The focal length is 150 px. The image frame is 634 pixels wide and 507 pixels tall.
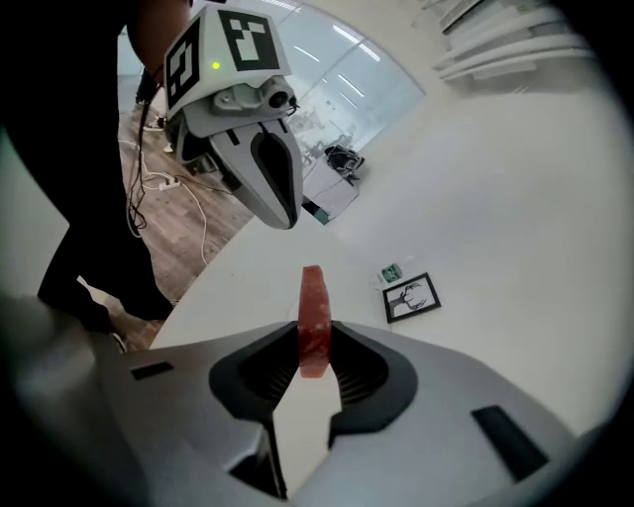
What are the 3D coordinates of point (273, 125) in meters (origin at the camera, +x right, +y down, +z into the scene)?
(-0.041, -0.119, 0.115)

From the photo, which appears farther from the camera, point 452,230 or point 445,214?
point 445,214

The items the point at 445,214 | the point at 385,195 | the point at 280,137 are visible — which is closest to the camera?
the point at 280,137

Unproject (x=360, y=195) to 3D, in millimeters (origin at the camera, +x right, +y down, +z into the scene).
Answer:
(485, -626, 1619)

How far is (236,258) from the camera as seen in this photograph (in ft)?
0.85

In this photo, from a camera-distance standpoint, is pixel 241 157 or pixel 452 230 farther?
pixel 452 230

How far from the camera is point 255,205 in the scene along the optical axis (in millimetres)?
116

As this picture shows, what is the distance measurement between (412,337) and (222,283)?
57.0 centimetres

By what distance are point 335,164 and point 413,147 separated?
0.90 meters

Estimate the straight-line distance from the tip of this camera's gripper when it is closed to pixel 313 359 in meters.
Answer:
0.03

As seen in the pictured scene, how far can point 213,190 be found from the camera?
119.5 cm

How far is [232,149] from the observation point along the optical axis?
0.286 feet

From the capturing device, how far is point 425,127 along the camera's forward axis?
1.31 metres

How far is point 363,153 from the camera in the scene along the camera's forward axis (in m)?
1.85

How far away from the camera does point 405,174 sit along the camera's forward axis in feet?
3.56

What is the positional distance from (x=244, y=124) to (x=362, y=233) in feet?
3.60

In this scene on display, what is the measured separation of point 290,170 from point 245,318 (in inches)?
8.77

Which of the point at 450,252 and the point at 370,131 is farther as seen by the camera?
the point at 370,131

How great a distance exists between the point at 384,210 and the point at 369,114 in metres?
1.66

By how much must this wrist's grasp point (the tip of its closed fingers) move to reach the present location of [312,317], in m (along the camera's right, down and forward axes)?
(0.004, -0.009, -0.012)

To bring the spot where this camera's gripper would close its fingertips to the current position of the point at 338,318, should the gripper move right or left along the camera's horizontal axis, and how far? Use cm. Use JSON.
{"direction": "right", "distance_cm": 5.9}

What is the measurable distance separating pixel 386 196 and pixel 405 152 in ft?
2.61

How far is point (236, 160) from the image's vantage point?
0.09 m

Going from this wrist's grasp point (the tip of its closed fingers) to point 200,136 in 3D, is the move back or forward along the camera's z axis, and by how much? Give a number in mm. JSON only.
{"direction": "back", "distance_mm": 38}

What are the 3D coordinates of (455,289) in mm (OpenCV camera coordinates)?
(462, 132, 390)

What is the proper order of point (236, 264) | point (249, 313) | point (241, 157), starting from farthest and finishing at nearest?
point (236, 264)
point (249, 313)
point (241, 157)

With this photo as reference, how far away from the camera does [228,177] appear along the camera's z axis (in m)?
0.10
